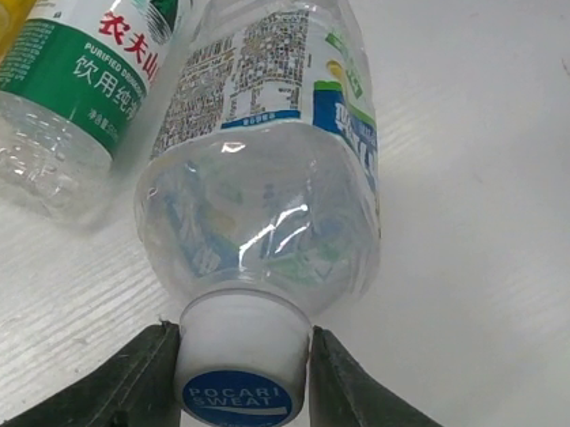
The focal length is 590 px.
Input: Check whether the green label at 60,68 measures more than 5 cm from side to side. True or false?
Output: false
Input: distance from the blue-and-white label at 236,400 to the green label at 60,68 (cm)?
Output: 18.0 cm
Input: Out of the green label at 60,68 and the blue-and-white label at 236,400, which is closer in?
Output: the blue-and-white label
